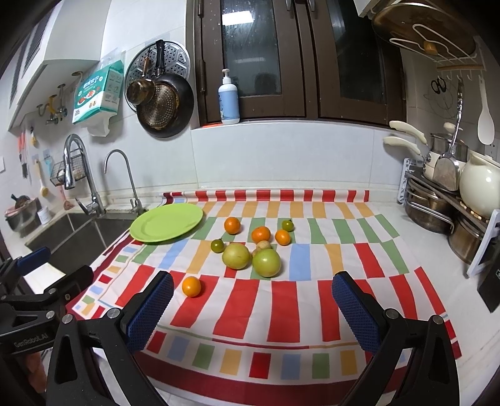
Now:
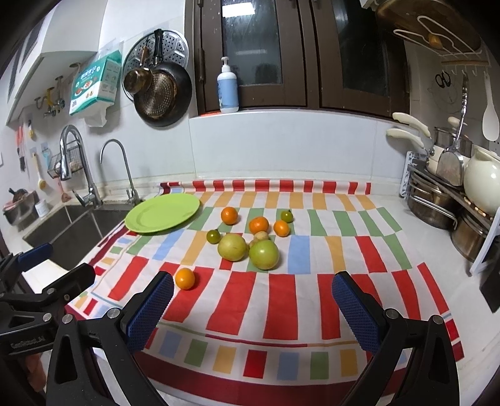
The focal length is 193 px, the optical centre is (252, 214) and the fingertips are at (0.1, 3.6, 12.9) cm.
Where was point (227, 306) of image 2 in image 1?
[232, 312]
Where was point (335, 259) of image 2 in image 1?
[334, 265]
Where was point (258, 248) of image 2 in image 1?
[261, 257]
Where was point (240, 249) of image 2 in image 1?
[244, 258]
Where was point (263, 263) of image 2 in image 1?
[266, 271]
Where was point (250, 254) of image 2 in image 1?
[253, 262]
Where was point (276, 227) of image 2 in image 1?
[277, 236]
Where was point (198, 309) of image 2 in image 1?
[204, 315]
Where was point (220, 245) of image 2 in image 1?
[225, 254]
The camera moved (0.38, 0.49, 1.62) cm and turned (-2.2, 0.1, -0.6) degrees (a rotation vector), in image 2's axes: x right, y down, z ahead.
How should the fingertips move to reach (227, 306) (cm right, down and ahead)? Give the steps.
Same point in image 1: (232, 312)
Lens distortion: too large to triangulate
Depth ≈ 25.3 cm
Right of the camera ≈ -3.7 cm
Down from the camera ≈ 13.2 cm
Offset = (right, down, depth) - fingertips = (-3.7, 13.2, 25.3) - (0.1, 3.6, 12.9) = (-3.8, 9.6, 12.4) cm
Would the fingertips close on that exact spot? no
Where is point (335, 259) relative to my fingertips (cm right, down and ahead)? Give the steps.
Same point in image 1: (334, 265)
Lens distortion: small
Without the rotation = (334, 265) rotated by (2.2, -0.1, 0.6) degrees = (332, 258)
Disparity in x = 332 - 335 = -3 px, too small to triangulate
Depth ≈ 32.1 cm
Right of the camera ≈ 15.0 cm
Down from the camera ≈ 8.1 cm
Offset = (right, down, depth) - fingertips = (15.0, 8.1, 32.1) - (0.1, 3.6, 12.9) = (14.9, 4.5, 19.2) cm
Would the fingertips close on that exact spot? no
